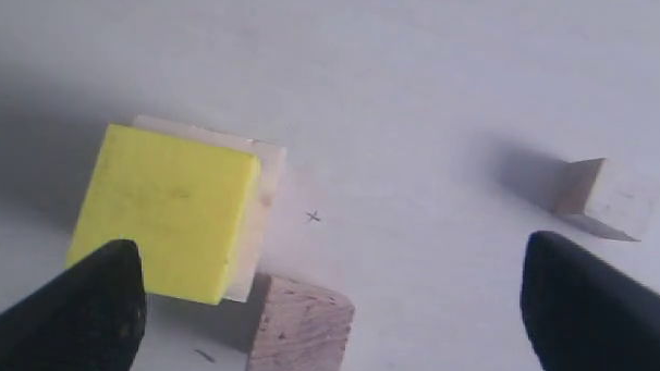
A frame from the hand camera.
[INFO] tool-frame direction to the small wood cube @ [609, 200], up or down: Down.
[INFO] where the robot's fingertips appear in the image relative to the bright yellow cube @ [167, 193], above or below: Below.
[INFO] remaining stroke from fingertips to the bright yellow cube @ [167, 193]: 8.8 cm.
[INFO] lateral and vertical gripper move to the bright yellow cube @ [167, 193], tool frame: 6.3 cm left, 2.5 cm down.
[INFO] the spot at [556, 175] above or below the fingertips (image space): Above.
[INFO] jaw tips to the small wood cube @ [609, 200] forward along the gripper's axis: 19.0 cm.
